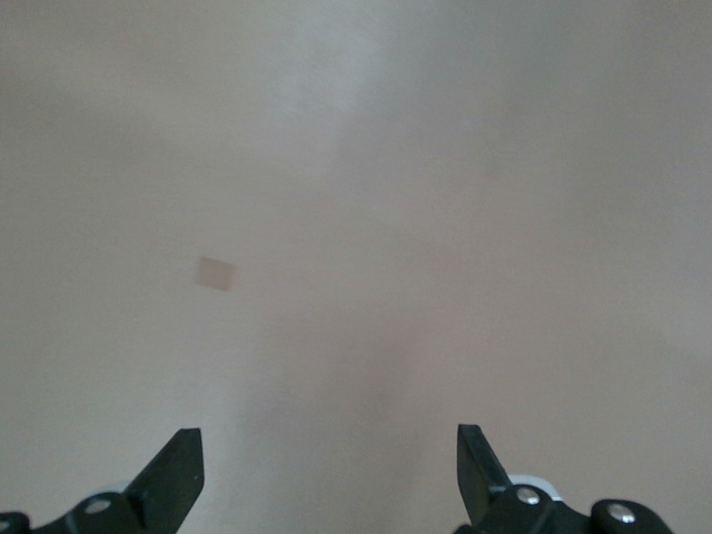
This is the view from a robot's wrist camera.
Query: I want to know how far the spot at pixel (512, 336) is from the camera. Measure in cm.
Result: 38.3
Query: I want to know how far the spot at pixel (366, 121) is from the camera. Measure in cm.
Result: 35.6
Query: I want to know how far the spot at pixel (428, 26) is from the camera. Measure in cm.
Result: 35.4
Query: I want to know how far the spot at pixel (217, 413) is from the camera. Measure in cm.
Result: 36.7
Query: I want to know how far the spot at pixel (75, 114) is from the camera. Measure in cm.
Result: 33.7
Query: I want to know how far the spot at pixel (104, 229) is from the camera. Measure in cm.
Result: 34.6
